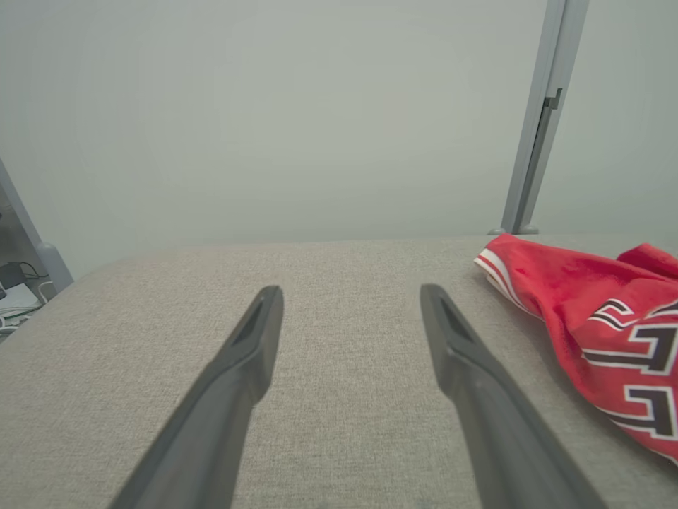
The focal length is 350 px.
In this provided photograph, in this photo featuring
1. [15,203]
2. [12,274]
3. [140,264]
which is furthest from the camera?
[12,274]

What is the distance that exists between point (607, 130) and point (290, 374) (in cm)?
72.7

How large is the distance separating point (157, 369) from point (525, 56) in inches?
26.69

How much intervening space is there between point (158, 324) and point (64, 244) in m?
0.646

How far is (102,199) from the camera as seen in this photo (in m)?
0.710

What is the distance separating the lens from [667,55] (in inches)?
21.57

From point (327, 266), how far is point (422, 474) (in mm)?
228

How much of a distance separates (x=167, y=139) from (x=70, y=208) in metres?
0.269

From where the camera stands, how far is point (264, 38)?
567mm

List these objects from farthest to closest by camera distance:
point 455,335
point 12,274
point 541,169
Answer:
1. point 12,274
2. point 541,169
3. point 455,335

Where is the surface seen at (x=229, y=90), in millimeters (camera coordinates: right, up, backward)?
(-184, 277, -607)

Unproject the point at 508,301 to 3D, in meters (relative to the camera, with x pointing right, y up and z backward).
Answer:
(0.144, -0.040, -0.285)

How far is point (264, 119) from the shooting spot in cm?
62.8

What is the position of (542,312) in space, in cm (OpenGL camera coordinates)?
(13.7, -3.9, -22.3)

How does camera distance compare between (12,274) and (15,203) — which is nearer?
(15,203)

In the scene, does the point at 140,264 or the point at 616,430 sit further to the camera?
the point at 140,264

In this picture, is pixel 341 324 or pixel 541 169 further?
pixel 541 169

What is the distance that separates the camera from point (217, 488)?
0.195ft

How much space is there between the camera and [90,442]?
204 millimetres

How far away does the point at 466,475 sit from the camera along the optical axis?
0.167 metres

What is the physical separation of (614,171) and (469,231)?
304mm

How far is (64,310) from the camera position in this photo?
1.123 feet

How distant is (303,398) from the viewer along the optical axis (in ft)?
0.712
